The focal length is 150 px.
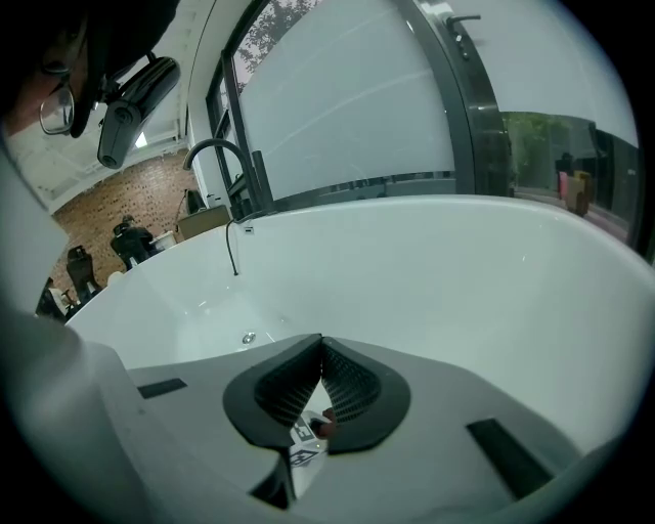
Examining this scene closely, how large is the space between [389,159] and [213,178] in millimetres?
2296

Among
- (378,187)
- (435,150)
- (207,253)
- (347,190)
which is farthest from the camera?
(207,253)

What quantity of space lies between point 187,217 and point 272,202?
1143 millimetres

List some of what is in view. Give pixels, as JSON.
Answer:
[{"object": "black tap", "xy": [247, 169]}]

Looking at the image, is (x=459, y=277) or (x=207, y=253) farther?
(x=207, y=253)

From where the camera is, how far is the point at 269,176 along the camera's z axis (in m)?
1.163

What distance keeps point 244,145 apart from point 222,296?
53.74 inches

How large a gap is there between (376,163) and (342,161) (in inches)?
7.30

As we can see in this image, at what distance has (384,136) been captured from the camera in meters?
0.500

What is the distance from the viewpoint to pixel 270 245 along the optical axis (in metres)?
0.422

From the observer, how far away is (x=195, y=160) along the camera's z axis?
5.029 ft

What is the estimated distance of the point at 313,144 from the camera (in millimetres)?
740

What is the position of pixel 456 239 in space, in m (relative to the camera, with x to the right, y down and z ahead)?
(0.144, -0.025, 0.139)

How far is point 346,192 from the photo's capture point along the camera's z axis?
764 mm

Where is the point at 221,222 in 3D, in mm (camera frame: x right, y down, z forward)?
(-948, -369, 1231)

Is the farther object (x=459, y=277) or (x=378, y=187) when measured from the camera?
(x=378, y=187)

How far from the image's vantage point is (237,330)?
655mm

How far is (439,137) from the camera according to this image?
0.374 metres
